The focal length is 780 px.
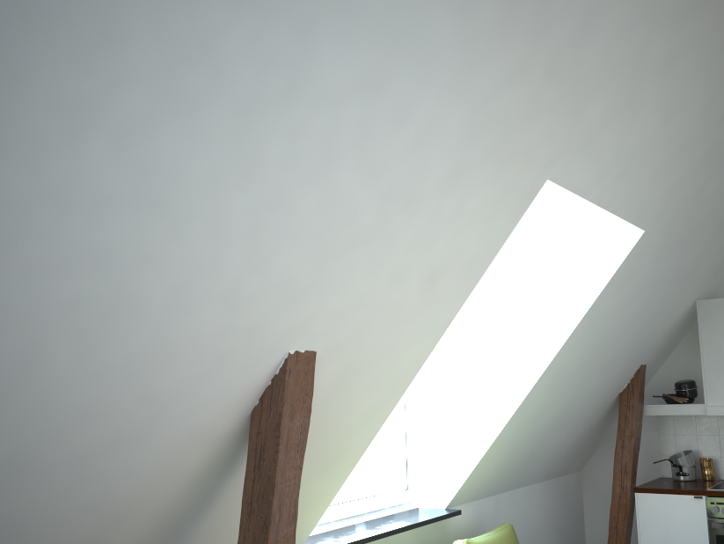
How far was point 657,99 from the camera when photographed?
3540 mm

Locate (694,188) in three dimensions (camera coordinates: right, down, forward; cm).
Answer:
(198, -50, 457)

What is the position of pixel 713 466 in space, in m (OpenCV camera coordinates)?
(2.91, 1.61, 6.33)

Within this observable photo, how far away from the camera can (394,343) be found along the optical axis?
3251 mm

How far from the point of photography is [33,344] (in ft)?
6.58

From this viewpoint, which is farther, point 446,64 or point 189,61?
point 446,64

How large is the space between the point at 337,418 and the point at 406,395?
190 cm

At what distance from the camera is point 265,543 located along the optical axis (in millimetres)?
2734

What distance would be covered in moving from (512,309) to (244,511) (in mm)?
2556

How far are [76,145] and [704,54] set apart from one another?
2.97m

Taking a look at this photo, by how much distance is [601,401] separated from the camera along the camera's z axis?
6.03 m

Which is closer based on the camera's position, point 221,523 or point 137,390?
point 137,390

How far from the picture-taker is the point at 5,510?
7.54ft

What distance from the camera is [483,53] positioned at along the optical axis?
2503mm

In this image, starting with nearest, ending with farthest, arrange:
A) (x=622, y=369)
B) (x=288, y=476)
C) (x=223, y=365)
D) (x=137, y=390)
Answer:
(x=137, y=390), (x=223, y=365), (x=288, y=476), (x=622, y=369)

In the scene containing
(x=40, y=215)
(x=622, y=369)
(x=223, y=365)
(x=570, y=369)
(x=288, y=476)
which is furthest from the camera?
(x=622, y=369)

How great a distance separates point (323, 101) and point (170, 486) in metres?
1.49

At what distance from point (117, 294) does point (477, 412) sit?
3275 millimetres

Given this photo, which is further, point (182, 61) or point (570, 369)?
point (570, 369)

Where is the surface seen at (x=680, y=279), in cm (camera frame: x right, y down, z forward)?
(228, 5, 549)

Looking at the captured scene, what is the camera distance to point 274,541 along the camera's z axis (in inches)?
108

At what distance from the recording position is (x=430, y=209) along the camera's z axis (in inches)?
112

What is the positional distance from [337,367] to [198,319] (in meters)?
0.83
